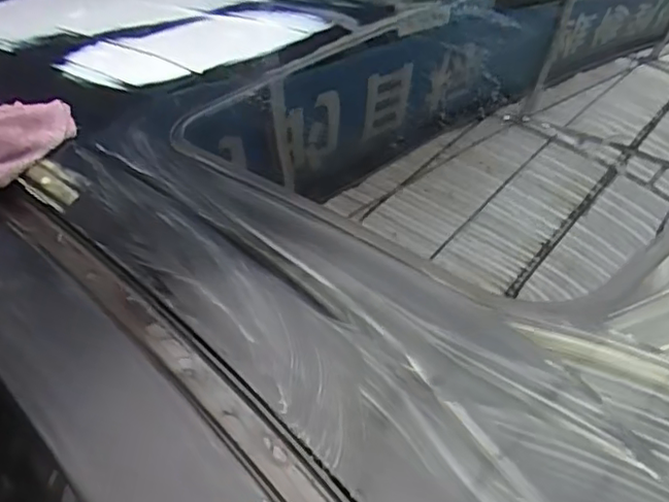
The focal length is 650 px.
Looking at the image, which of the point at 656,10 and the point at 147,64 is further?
the point at 656,10

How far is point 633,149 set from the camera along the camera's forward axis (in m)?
1.73

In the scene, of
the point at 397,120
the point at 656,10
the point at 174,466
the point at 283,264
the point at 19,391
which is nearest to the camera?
the point at 174,466

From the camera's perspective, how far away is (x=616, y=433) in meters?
0.38

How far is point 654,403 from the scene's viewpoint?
15.47 inches

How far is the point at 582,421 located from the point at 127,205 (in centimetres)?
38.4

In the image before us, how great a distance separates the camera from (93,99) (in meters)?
0.82

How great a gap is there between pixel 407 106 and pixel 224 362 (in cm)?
132.0

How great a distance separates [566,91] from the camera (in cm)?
168.3

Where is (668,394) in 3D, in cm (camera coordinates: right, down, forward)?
(19.6, 8.5, 39.8)

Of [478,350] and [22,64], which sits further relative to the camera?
[22,64]

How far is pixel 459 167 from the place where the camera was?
183.3 centimetres

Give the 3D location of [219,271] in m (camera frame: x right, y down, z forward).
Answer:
(-0.084, 0.015, 0.466)

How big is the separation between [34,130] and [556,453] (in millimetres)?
544

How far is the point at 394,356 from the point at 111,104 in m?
0.57

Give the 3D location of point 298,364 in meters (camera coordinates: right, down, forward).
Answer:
(-0.023, 0.071, 0.404)

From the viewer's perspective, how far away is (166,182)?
57.5 centimetres

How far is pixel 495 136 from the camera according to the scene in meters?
1.73

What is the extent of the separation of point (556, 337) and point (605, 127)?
150.9 cm

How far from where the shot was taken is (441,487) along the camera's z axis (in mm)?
351

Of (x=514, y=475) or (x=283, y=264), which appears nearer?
(x=514, y=475)

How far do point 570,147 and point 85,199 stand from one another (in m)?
1.44

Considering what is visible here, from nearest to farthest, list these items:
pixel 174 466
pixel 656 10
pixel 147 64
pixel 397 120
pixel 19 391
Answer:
pixel 174 466 < pixel 19 391 < pixel 147 64 < pixel 397 120 < pixel 656 10
